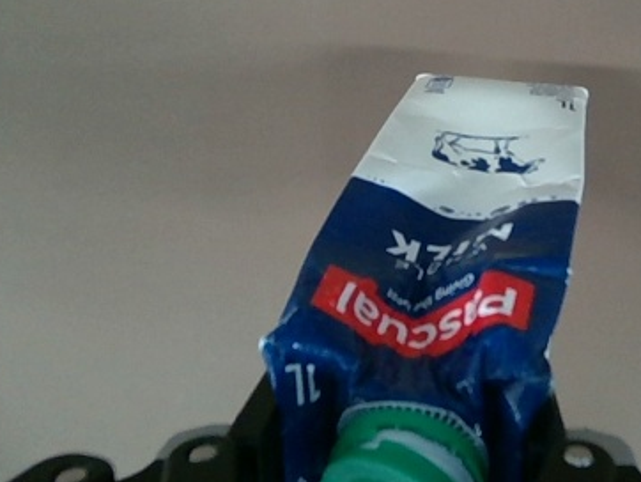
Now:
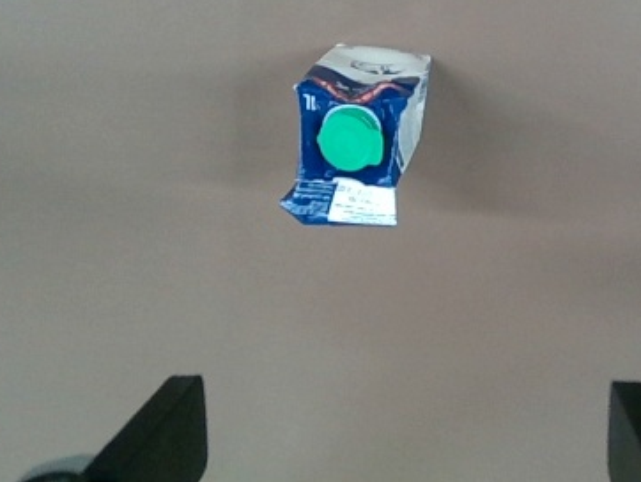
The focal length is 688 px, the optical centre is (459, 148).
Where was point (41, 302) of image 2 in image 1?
[115, 286]
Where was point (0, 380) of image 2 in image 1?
[85, 363]
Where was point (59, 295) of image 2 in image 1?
[133, 278]
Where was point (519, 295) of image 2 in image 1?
out of view
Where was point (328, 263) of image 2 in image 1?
hidden
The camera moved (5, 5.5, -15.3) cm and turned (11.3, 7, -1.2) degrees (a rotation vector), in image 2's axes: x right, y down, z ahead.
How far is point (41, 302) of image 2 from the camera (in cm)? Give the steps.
Same point in image 1: (115, 286)
Lens distortion: small
With the camera's turn undone = (115, 286) rotated by (-11.3, -7, 1.2) degrees = (-30, 443)
Shift in y = 443 - 302 = 141 px
Pixels from centre = 443 - 148 = 295 px
Depth = (focal length * move down - pixels from centre * move ahead) / shift = (688 * 5.5 - 295 * (-15.3)) / 141 = (3784 - (-4513.5)) / 141 = 8297.5 / 141 = 58.8 cm
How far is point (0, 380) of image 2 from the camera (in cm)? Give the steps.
Same point in image 1: (85, 363)
Lens distortion: small
With the camera's turn undone = (85, 363) rotated by (-11.3, -7, 1.2) degrees = (-81, 540)
Shift in y = 540 - 380 = 160 px
Pixels from centre = 540 - 148 = 392 px
Depth = (focal length * move down - pixels from centre * move ahead) / shift = (688 * 5.5 - 392 * (-15.3)) / 160 = (3784 - (-5997.6)) / 160 = 9781.6 / 160 = 61.1 cm
